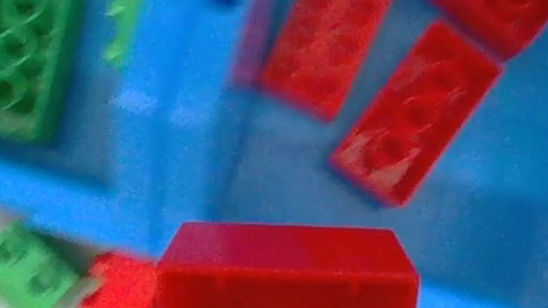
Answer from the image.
To get to the red cube lego near (443, 77), must the green brick near (25, 19) move right or left in the picture?
Right.
Check this for me: is the red cube lego near (443, 77) narrower than 2 centimeters?
No.
Using the green brick near (25, 19) as the anchor, which vertical direction in the image is the red cube lego near (443, 77)? Answer up or down.
Down.
